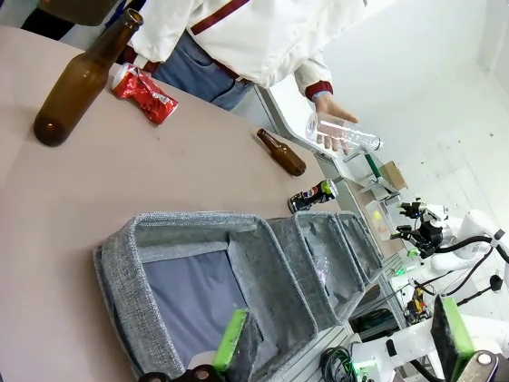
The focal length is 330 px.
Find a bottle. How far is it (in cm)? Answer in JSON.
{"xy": [80, 83], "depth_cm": 27.7}
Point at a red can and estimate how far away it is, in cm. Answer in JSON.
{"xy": [143, 93], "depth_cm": 49.0}
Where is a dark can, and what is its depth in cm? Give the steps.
Pixel: (313, 195)
Endpoints: (288, 205), (335, 187)
Size in the image = sqrt((335 - 288)**2 + (205 - 187)**2) = 50 px
Physical size ~ 13.1 cm
Depth = focal length * physical size / size in the image = 330 * 13.1 / 50 = 86.5 cm
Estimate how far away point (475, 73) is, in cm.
309.0
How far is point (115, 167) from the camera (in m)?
0.41
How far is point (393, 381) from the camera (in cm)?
113.3
